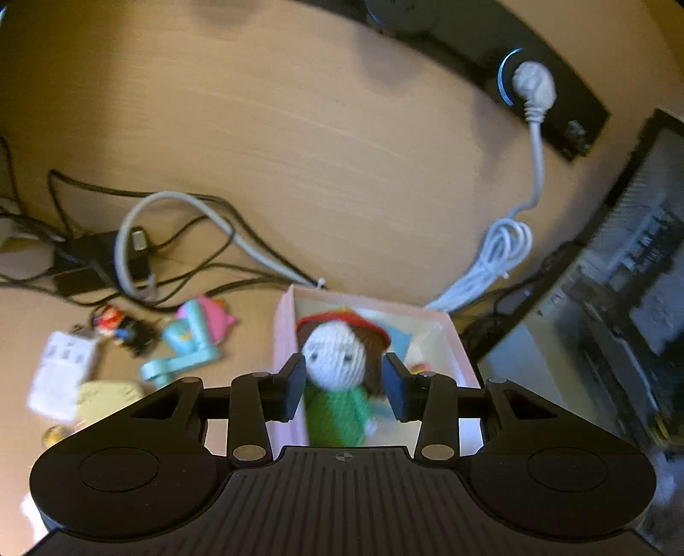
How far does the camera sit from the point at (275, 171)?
About 276 millimetres.
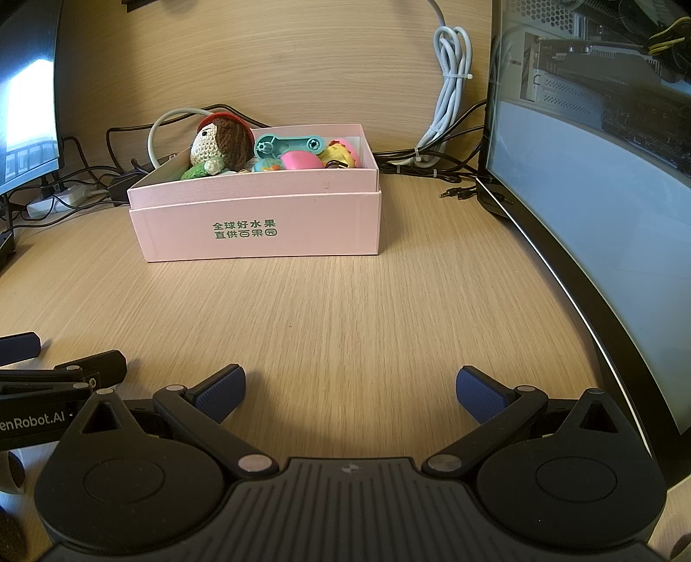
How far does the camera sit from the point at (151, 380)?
About 151 millimetres.
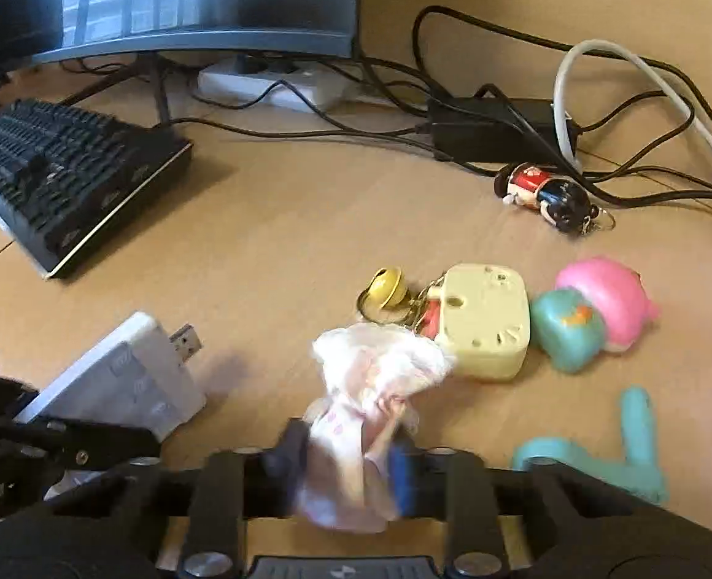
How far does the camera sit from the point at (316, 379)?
About 202 millimetres.
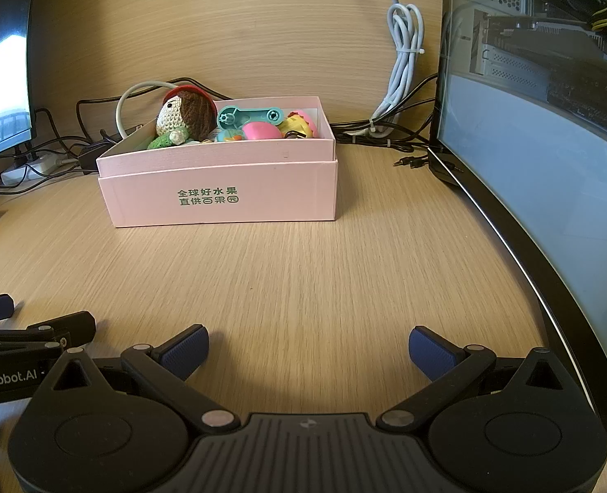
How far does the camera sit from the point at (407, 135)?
About 394 millimetres.
